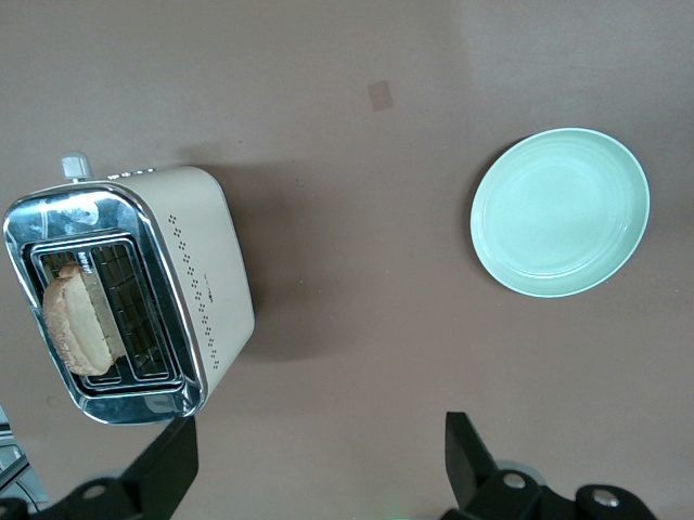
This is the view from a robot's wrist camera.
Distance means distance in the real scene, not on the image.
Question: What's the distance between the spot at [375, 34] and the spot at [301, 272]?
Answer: 29.8 cm

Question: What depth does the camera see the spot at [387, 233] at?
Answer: 53.3 cm

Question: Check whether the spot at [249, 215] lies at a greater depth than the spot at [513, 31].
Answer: yes

